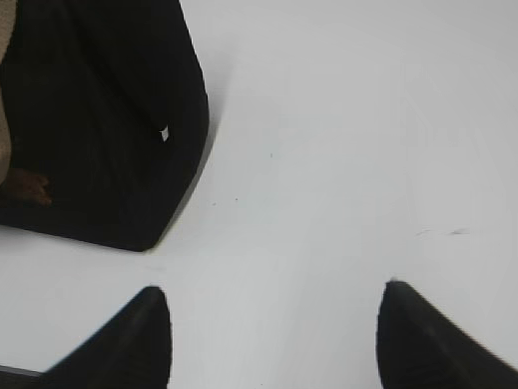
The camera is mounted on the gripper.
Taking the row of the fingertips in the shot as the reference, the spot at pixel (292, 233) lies above it.
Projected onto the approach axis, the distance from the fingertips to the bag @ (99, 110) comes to 0.22 m.
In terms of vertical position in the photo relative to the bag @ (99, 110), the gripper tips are further down.
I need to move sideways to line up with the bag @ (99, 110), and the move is 0.11 m to the left.
